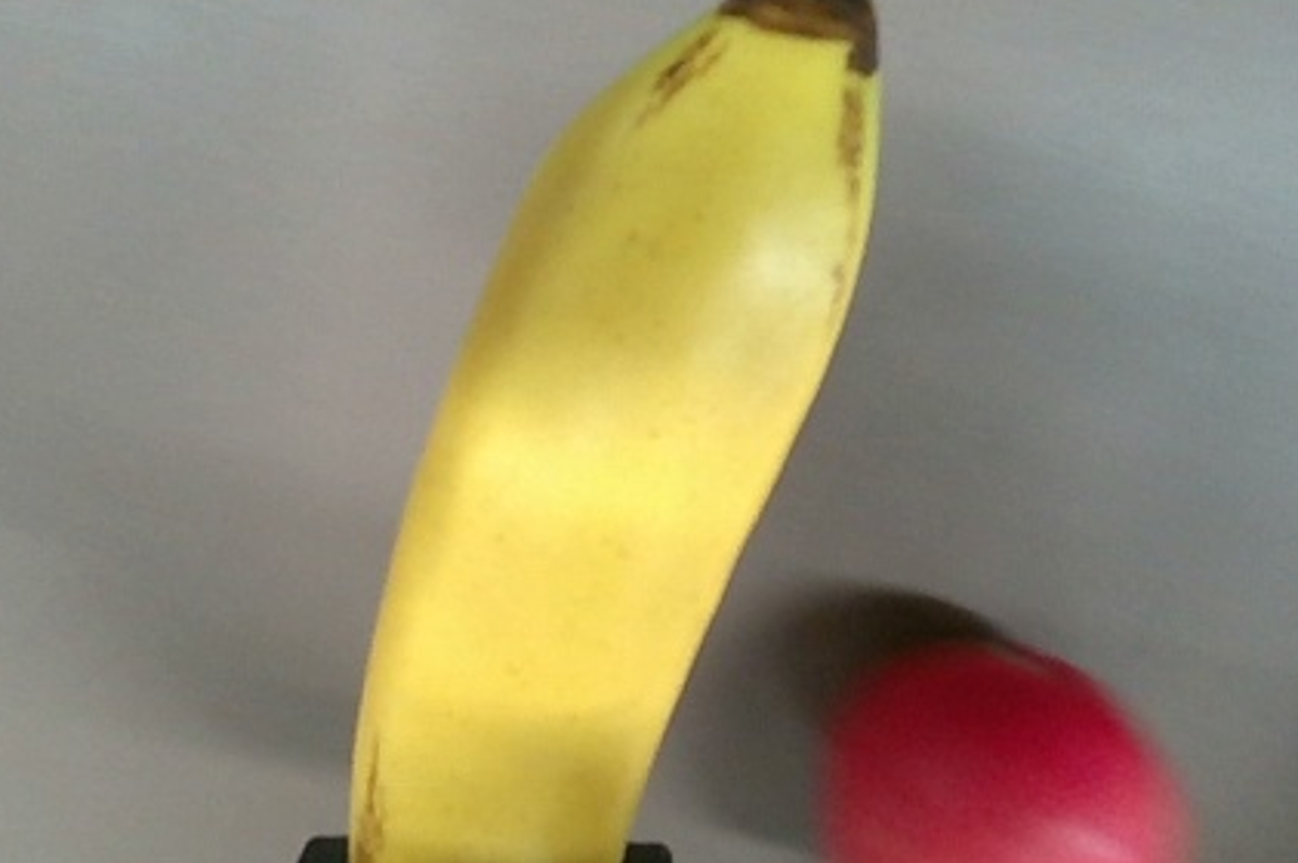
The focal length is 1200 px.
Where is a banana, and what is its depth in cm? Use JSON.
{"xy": [649, 346], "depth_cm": 10.9}
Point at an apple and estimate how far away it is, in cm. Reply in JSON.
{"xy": [1003, 821], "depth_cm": 24.0}
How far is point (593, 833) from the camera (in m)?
0.134
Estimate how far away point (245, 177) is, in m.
0.259
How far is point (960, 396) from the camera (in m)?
0.278
